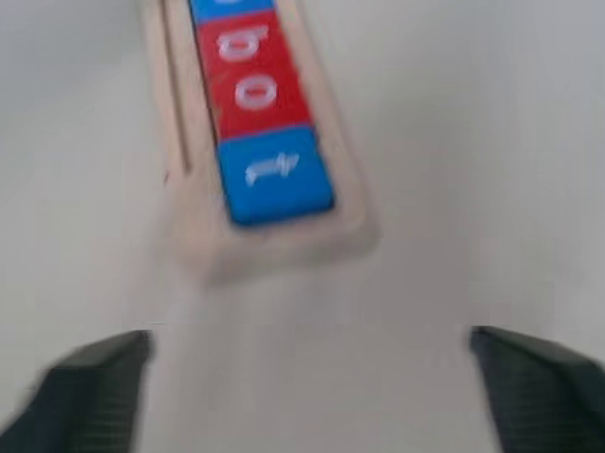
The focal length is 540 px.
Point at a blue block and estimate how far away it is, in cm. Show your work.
Pixel: (275, 177)
Opposite edges: (223, 186), (323, 167)
Apparent size = sqrt((323 - 223)**2 + (186 - 167)**2) = 102 px
Real size ~ 3.3 cm
Distance from the camera = focal length * real size / apparent size = 540 * 3.3 / 102 = 17.5 cm
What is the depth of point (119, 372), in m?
0.084
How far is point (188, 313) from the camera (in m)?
0.157
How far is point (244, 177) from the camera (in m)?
0.171
